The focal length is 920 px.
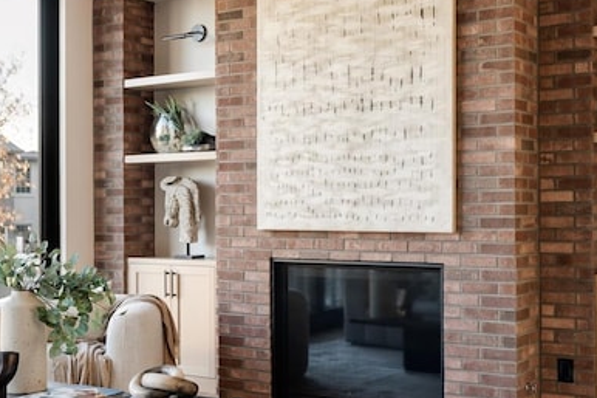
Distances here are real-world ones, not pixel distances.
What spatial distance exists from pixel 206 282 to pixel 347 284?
3.46ft

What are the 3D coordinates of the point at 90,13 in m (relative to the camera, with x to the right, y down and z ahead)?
(-1.38, -1.23, 6.01)

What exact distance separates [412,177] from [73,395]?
1.99 m

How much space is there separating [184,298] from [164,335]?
1.03m

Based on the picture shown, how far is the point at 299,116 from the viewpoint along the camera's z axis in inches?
189

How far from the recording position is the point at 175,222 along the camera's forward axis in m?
5.74

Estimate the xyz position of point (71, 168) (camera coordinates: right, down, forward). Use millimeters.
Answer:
(-1464, -200, 5838)

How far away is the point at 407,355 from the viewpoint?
4.63 metres

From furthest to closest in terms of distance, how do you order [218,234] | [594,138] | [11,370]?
1. [218,234]
2. [594,138]
3. [11,370]

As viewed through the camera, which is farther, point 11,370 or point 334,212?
point 334,212

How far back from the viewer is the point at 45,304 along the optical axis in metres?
3.53

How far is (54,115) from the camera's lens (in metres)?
5.84

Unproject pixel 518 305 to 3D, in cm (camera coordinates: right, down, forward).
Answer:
(101, 49, 428)

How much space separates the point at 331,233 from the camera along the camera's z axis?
4.75 metres

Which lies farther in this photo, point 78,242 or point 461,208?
point 78,242

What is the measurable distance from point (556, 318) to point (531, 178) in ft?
2.23

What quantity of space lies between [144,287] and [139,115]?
3.75 feet

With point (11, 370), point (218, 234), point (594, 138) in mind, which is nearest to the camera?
point (11, 370)

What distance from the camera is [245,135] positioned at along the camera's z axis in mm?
5061

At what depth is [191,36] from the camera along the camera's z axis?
5895 millimetres

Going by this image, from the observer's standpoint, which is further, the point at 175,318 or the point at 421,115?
the point at 175,318

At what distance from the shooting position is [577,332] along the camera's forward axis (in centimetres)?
442

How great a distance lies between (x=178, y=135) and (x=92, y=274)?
2.24 meters
